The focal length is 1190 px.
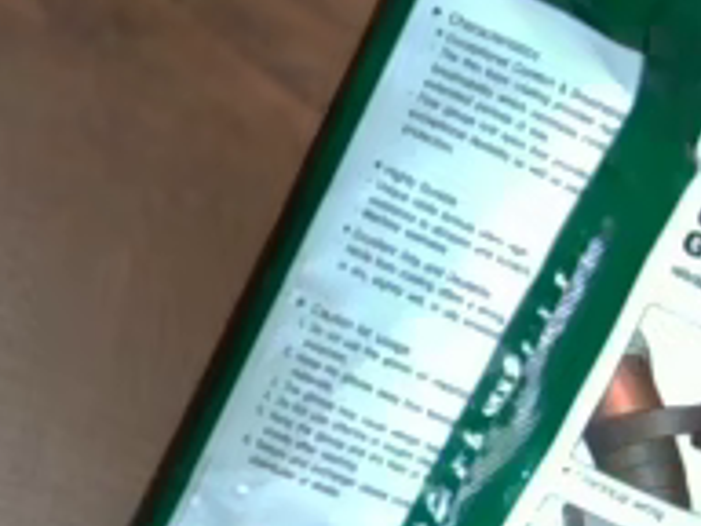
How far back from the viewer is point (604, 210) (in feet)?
0.902

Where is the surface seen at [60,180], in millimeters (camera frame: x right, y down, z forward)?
(-61, -17, 246)

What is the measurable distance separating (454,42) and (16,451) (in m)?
0.129

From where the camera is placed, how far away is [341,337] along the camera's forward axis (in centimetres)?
26.4

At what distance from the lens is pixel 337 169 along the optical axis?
0.258m

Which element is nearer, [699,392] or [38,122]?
[38,122]

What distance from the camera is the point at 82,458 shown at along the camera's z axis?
260mm

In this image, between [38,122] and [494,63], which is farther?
[494,63]

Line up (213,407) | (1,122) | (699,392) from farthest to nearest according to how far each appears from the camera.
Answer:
(699,392)
(213,407)
(1,122)

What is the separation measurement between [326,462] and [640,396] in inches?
2.77

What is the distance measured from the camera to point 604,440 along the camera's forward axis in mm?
284

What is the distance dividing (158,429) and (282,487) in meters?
0.030

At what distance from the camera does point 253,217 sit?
0.263 metres

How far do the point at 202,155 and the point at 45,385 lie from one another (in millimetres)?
61

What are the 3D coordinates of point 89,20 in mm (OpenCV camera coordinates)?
(-54, -51, 242)

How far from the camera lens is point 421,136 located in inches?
10.30

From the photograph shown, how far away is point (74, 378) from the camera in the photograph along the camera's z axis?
0.838 ft

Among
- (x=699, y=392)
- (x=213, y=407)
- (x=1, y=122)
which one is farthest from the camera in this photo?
(x=699, y=392)

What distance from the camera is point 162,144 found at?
25.3cm

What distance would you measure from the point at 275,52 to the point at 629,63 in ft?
0.248

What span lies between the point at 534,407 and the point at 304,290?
0.058 meters

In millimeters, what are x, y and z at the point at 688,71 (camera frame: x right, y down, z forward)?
(70, -42, 279)

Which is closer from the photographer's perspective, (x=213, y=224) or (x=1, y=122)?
(x=1, y=122)
